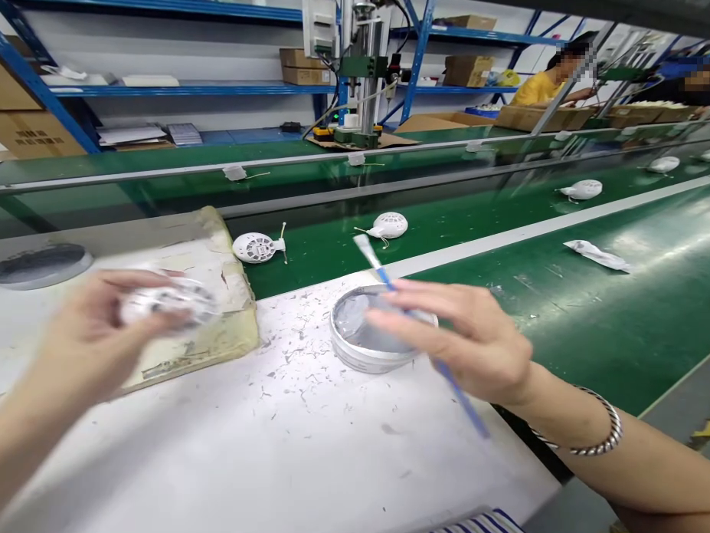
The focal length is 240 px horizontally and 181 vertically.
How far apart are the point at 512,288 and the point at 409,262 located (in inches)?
6.53

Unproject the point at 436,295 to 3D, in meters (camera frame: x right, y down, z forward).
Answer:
(0.047, 0.022, 0.141)

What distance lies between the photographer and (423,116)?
178.7cm

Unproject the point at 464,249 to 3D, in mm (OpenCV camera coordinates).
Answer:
(202, -43, 451)

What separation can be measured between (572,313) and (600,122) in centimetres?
182.1

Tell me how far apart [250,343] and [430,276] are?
0.285 m

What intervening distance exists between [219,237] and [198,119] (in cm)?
238.8

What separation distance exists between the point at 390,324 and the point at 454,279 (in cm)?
29.7

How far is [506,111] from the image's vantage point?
1.267m

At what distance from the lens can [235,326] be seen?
27.1 cm

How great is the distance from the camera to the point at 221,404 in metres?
0.232

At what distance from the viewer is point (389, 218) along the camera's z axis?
0.444 meters

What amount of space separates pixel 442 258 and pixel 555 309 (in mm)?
184

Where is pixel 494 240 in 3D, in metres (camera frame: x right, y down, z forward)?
(0.273, -0.068, 0.478)

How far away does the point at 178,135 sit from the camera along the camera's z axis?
1757 millimetres

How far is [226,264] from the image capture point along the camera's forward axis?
0.330 metres

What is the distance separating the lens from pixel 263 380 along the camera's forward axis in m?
0.250

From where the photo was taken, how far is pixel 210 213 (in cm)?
46.0
